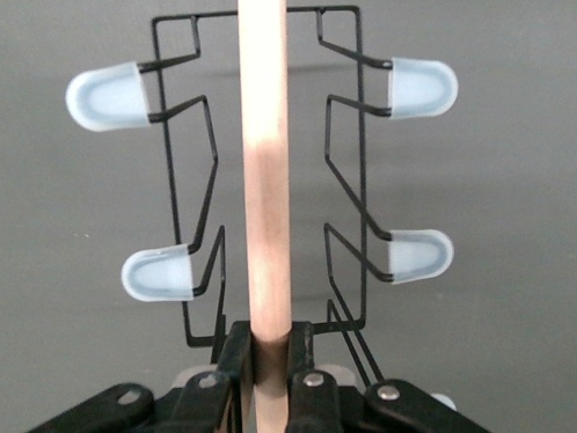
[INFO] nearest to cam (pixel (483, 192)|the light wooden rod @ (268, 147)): light wooden rod @ (268, 147)
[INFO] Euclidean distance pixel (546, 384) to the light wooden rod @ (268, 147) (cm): 56.9
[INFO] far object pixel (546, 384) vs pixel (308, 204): pixel (546, 384)
